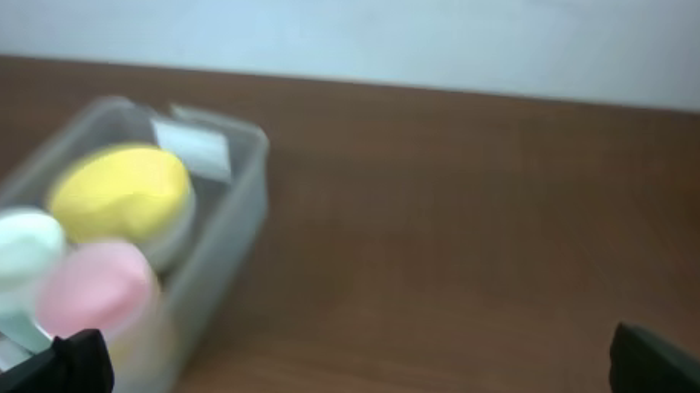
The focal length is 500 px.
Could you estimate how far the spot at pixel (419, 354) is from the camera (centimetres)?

It's about 41.4cm away.

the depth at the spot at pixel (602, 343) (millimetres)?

Close to 418mm.

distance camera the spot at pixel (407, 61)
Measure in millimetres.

Around 648mm.

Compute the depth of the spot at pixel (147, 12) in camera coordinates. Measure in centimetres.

65.8cm.

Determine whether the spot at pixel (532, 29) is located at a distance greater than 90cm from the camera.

no

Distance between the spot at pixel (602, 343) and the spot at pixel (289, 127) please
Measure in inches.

I get 15.9in.

